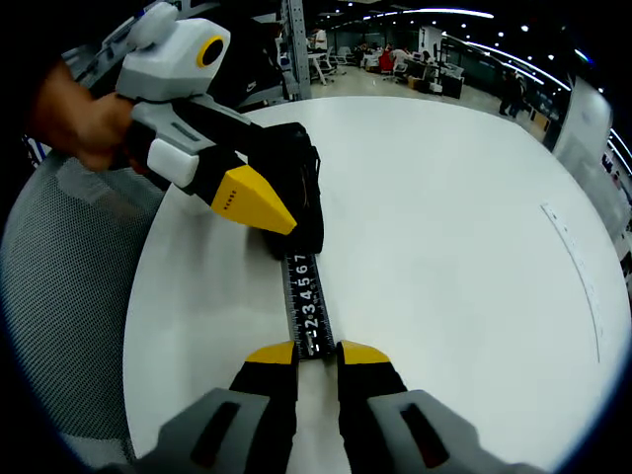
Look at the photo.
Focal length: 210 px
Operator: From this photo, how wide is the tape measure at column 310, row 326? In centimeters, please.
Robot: About 2.4 cm.
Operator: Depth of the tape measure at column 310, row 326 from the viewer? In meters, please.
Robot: Approximately 0.121 m.
